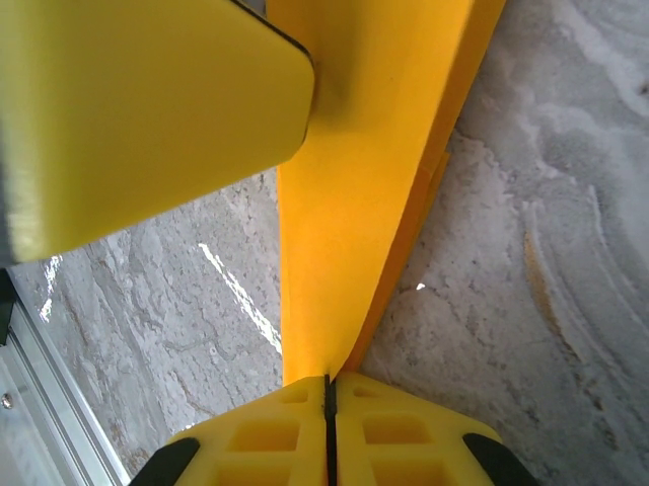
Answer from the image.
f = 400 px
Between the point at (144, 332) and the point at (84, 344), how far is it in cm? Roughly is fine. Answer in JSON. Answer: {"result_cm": 5}
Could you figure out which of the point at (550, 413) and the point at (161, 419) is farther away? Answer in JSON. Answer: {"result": "point at (161, 419)"}
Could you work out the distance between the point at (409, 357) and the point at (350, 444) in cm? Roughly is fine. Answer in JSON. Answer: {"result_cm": 3}
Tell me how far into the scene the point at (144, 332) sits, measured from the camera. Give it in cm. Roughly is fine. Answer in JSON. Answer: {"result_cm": 14}
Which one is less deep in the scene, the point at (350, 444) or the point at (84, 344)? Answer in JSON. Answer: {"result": "point at (350, 444)"}
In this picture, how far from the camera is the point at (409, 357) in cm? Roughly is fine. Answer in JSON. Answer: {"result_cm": 8}
